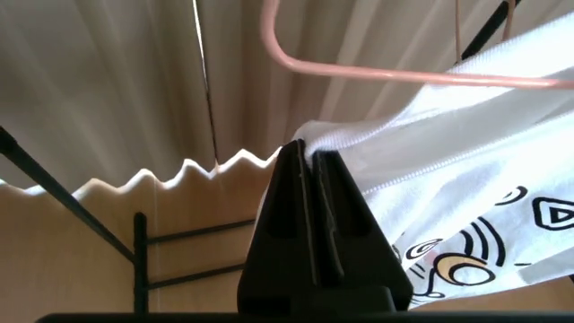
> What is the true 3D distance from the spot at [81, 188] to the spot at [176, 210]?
37.0 centimeters
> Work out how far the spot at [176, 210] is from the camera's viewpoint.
118.0 centimeters
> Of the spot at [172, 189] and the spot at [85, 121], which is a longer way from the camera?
the spot at [172, 189]
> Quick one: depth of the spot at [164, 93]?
84.1 centimeters
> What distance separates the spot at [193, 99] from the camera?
88.5 centimeters
